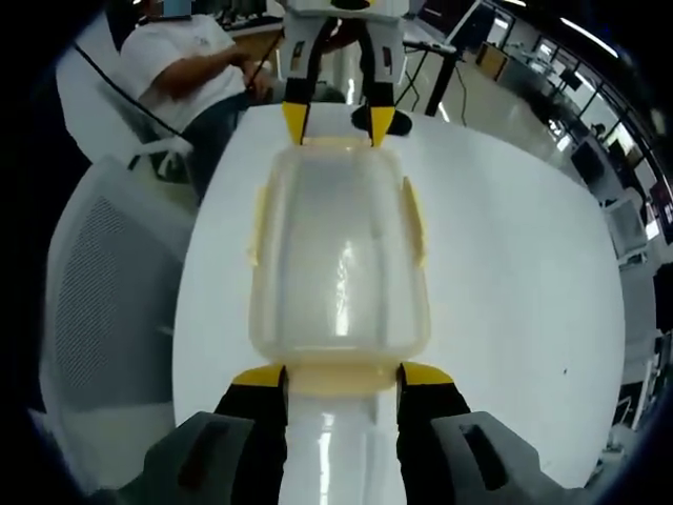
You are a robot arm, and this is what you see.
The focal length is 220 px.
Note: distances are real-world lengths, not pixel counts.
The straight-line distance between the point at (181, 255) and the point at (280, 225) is 17.6 centimetres.
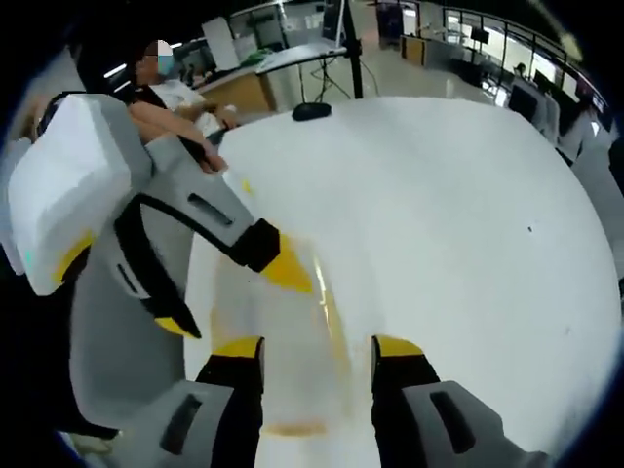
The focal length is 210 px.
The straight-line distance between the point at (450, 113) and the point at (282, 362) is 68.4 centimetres.
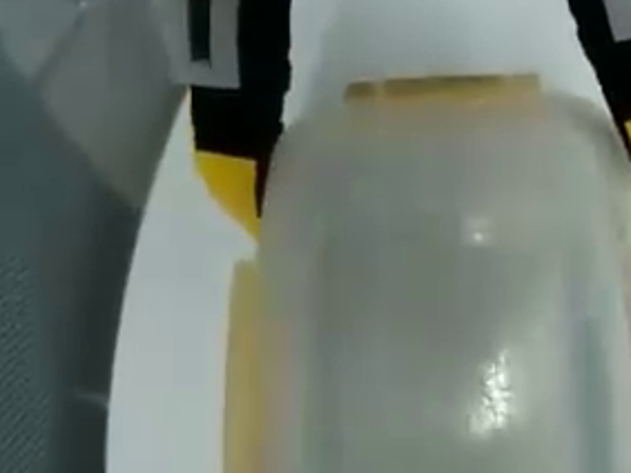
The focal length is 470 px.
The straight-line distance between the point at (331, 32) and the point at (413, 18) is 5.1 centimetres.
